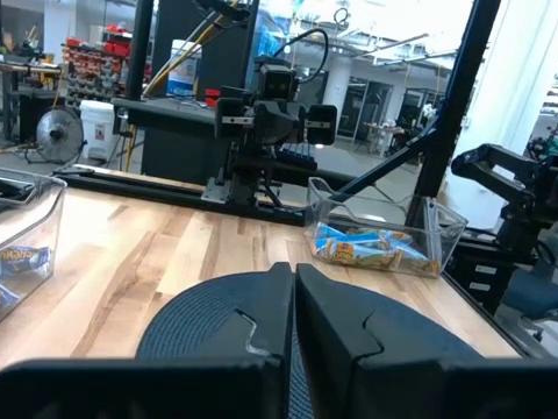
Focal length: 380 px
the spot at (x=233, y=204) distance to camera: 956 millimetres
depth separation the spot at (x=288, y=132) to the spot at (x=507, y=267): 321 millimetres
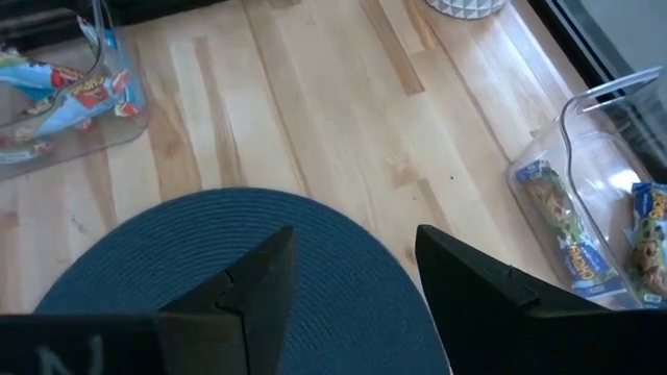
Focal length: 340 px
the spot at (x=170, y=244) distance to camera: 321 millimetres
